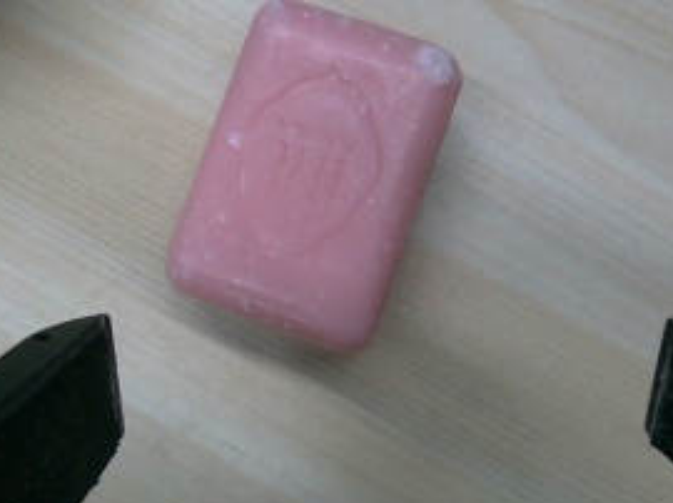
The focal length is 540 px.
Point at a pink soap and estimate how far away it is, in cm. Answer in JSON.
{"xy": [315, 168], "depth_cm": 12.4}
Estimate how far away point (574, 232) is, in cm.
14.8
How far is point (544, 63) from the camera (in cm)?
15.0
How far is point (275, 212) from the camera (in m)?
0.124
